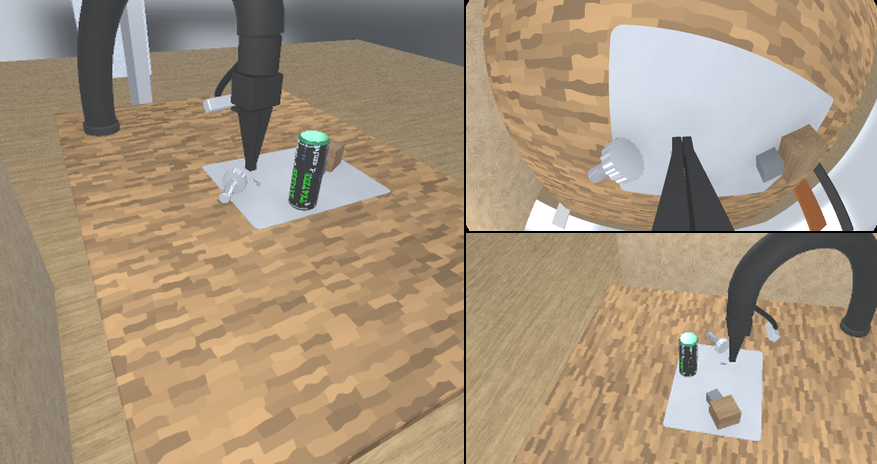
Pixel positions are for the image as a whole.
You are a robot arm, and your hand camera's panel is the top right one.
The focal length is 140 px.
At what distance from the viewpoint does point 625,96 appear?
0.127m

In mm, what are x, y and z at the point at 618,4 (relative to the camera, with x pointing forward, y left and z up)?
(84, 41, 85)

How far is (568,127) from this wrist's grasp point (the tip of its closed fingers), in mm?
140

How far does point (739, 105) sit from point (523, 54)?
0.249m

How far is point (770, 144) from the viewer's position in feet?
0.550

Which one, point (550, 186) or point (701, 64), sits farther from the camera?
point (550, 186)

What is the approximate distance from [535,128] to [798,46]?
354 millimetres

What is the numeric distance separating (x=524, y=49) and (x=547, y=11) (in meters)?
0.057

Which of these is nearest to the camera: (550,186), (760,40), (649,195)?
(760,40)

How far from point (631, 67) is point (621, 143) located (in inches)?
3.00

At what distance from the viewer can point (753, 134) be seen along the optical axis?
15.5 centimetres

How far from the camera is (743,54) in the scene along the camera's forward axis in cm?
10.5

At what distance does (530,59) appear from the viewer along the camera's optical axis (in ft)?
0.319

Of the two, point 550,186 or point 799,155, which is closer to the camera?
point 799,155

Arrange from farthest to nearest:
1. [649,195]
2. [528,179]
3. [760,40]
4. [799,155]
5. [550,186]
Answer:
[528,179] → [550,186] → [649,195] → [799,155] → [760,40]

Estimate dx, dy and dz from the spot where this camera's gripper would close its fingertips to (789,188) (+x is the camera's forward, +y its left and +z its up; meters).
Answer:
(0.155, -0.337, -0.187)

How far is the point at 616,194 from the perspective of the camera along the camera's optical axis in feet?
0.793

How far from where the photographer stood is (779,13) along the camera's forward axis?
8.1cm

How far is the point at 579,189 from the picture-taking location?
0.813 feet

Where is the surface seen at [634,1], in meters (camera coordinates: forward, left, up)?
(0.083, 0.027, 0.086)

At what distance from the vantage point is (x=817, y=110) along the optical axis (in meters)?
0.137

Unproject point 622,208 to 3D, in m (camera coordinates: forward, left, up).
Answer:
(0.289, 0.120, -0.226)

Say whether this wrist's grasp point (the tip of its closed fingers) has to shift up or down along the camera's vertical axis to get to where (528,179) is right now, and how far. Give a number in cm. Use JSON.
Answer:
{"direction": "down", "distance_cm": 22.5}

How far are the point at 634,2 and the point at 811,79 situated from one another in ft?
0.673

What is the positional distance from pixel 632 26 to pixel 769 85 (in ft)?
0.448

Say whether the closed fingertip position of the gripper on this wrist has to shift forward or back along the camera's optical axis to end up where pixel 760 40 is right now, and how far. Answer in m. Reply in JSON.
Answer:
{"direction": "back", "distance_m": 0.032}
